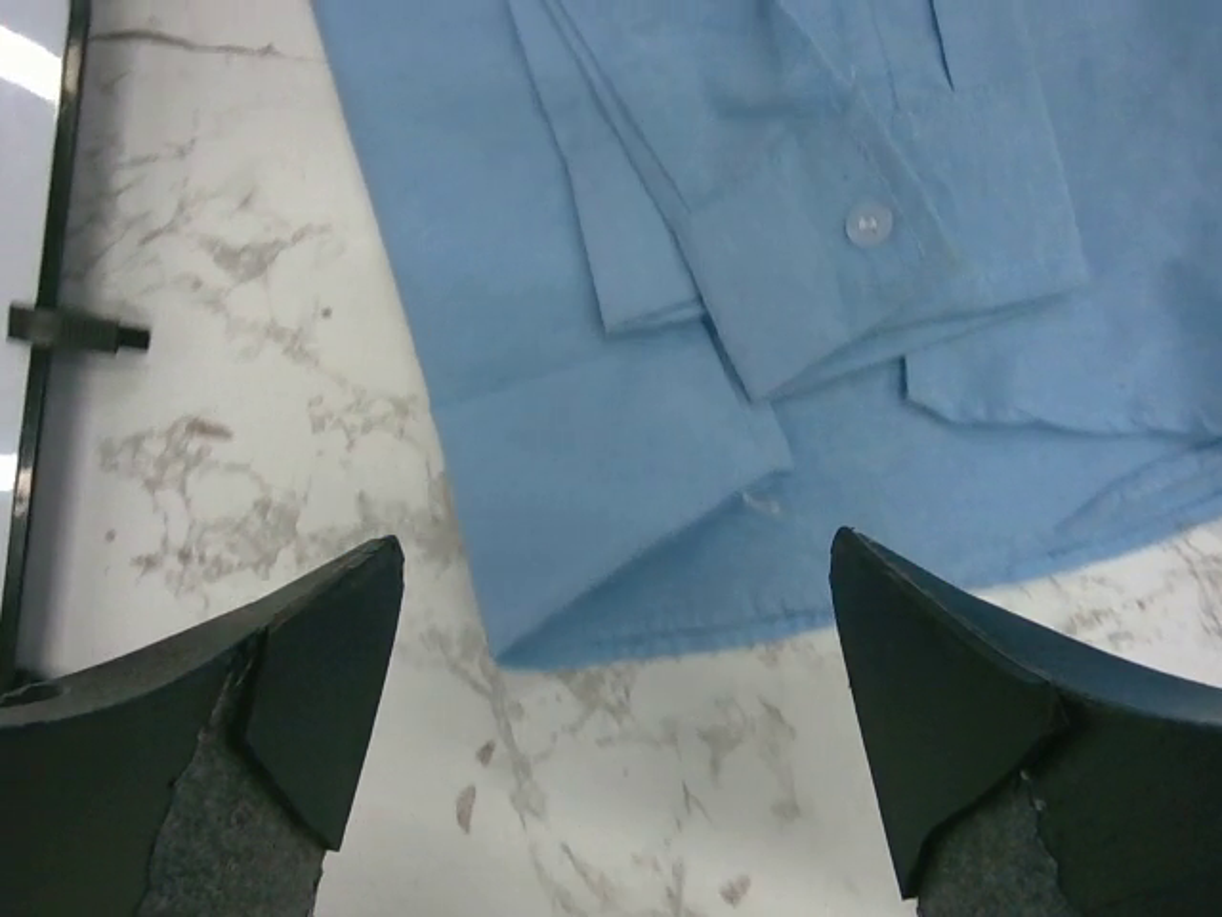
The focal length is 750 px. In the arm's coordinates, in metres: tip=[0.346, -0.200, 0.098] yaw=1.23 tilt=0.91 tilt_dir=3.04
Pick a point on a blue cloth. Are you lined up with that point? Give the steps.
Blue cloth: pixel (646, 511)
Spot straight below the gripper: (695, 521)
Gap right in the picture ≈ -0.016 m
Gap up in the picture ≈ 0.003 m
Picture right, in the arm's axes = (cos(yaw), sin(yaw)) = (cos(1.23), sin(1.23)) = (0.334, 0.942)
Picture up, in the arm's axes = (-sin(yaw), cos(yaw)) = (-0.942, 0.334)
Move = gap right · picture right + gap up · picture up = -0.016 · (0.334, 0.942) + 0.003 · (-0.942, 0.334) = (-0.008, -0.014) m
New position = tip + move = (0.346, -0.200) + (-0.008, -0.014) = (0.338, -0.214) m
Length of the move = √((-0.008)² + (-0.014)²) = 0.016 m
Lined up (within 0.02 m)? 0.016 < 0.02, so yes
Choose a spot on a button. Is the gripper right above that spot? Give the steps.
Button: pixel (871, 220)
Spot straight below the gripper: (695, 521)
Gap right in the picture ≈ 0.051 m
Gap up in the picture ≈ 0.082 m
Picture right, in the arm's axes = (cos(yaw), sin(yaw)) = (cos(1.23), sin(1.23)) = (0.334, 0.942)
Picture up, in the arm's axes = (-sin(yaw), cos(yaw)) = (-0.942, 0.334)
Move = gap right · picture right + gap up · picture up = 0.051 · (0.334, 0.942) + 0.082 · (-0.942, 0.334) = (-0.060, 0.075) m
New position = tip + move = (0.346, -0.200) + (-0.060, 0.075) = (0.286, -0.125) m
Length of the move = √((-0.060)² + 0.075²) = 0.096 m
Lined up (within 0.02 m)? 0.096 ≥ 0.02, so no
